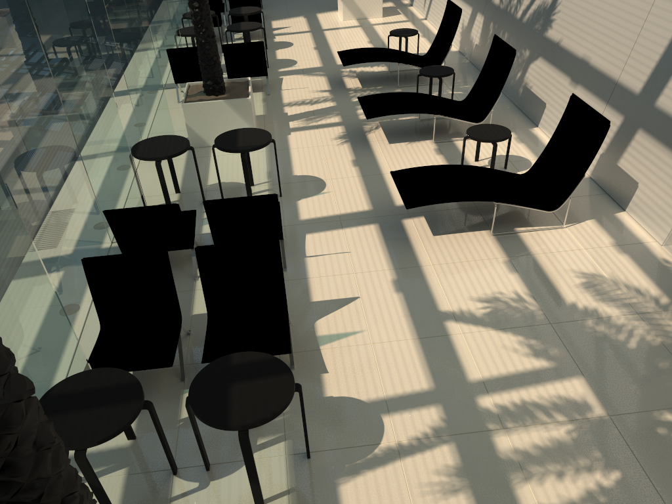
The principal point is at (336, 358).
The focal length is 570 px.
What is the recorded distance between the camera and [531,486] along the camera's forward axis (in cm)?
391

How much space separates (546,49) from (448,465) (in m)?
7.30

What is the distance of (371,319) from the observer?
5.36 m

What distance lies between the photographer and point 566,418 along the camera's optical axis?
4.35 meters

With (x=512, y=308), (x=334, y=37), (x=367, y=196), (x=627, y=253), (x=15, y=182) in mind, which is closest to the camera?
(x=15, y=182)

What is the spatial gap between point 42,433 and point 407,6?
55.2 ft

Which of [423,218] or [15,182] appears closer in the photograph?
[15,182]

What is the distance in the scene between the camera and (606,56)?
23.3 ft

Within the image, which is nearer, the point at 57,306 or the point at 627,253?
the point at 57,306

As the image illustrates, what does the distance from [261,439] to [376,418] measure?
897 mm

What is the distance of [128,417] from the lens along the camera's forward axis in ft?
11.5

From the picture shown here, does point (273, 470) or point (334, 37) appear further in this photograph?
point (334, 37)

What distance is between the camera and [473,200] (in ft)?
19.8

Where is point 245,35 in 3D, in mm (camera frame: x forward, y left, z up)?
(10785, 1713, 6083)

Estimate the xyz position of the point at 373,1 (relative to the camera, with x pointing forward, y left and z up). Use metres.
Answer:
(14.02, -0.92, 8.74)

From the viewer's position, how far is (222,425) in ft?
11.3

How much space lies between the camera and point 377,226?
21.7 ft

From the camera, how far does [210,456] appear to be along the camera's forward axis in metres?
4.24

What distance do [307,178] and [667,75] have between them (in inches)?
167

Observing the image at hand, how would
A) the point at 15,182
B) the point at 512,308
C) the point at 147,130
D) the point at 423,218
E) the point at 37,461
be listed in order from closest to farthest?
the point at 37,461, the point at 15,182, the point at 512,308, the point at 423,218, the point at 147,130

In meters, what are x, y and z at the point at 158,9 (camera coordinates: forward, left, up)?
(9.97, 3.09, 6.08)

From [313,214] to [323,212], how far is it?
0.13 meters

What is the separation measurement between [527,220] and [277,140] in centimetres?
414
